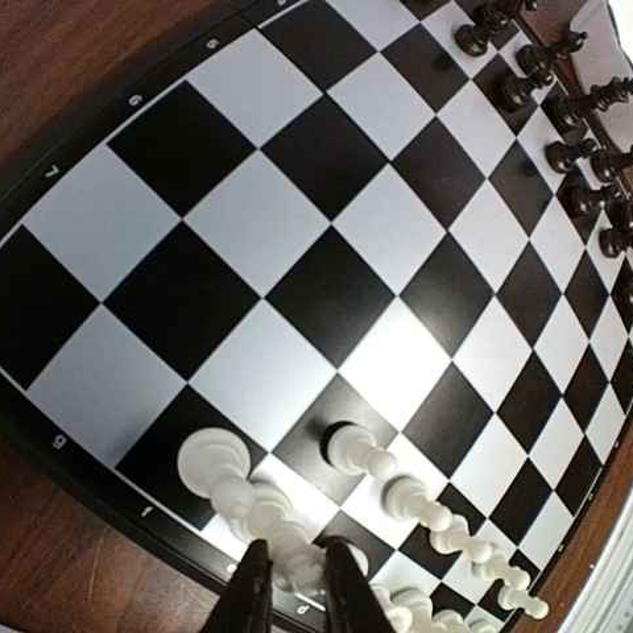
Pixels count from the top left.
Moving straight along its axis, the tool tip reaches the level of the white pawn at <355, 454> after 3.6 cm.
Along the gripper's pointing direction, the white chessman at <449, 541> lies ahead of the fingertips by 3.5 cm.
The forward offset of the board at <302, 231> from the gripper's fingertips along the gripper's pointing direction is 6.6 cm.
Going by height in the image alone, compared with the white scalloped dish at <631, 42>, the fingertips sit lower.
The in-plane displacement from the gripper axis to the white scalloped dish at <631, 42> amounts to 19.3 cm to the right and 16.9 cm up.
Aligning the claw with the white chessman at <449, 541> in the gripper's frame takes 5.4 cm to the right and 4.1 cm down.
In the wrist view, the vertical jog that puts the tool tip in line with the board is 6.0 cm up.
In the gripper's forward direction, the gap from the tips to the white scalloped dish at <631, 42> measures 16.3 cm.
